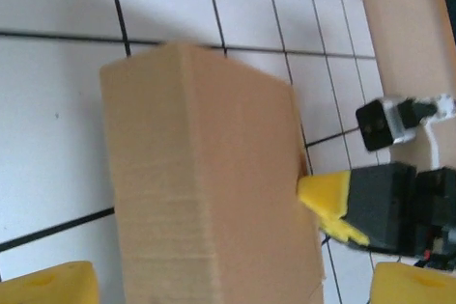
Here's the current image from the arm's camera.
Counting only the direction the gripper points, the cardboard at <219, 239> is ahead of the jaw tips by 6.1 cm.
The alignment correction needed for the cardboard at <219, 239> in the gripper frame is 0.5 cm left and 4.0 cm down.
